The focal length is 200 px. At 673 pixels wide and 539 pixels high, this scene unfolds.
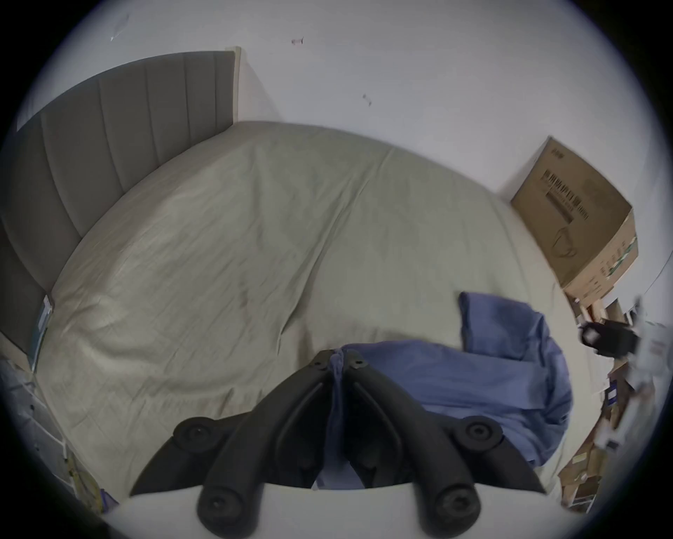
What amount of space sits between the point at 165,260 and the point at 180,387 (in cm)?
17.7

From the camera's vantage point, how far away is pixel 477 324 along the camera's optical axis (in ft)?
0.81

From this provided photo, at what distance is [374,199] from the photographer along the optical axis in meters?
0.40

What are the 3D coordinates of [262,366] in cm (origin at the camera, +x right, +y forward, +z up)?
(-7.5, 17.7, -9.7)

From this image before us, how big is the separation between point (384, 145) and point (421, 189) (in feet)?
1.16

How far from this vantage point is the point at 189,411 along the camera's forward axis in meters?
0.13

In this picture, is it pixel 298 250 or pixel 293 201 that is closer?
pixel 298 250

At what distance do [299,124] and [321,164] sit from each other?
0.46 metres

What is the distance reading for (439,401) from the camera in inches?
6.45

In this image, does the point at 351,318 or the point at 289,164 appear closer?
the point at 351,318

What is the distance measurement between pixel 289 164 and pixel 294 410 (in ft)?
1.63

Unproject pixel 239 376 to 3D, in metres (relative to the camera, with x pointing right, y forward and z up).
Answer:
(-0.096, 0.166, -0.105)

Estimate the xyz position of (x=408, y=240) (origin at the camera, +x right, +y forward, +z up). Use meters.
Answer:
(0.128, 0.339, 0.054)

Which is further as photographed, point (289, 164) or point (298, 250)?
point (289, 164)

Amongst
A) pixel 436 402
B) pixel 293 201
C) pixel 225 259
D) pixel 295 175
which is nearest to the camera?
pixel 436 402

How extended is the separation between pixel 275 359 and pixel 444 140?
999mm

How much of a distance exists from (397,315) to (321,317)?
0.10 metres

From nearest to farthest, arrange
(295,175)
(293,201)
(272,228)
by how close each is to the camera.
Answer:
(272,228) → (293,201) → (295,175)

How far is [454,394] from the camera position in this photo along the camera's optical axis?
0.544 ft

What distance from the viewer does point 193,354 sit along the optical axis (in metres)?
0.16

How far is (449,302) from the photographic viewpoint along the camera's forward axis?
10.81 inches

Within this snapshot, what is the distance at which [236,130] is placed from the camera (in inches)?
23.68

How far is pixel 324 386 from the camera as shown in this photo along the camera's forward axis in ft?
0.27
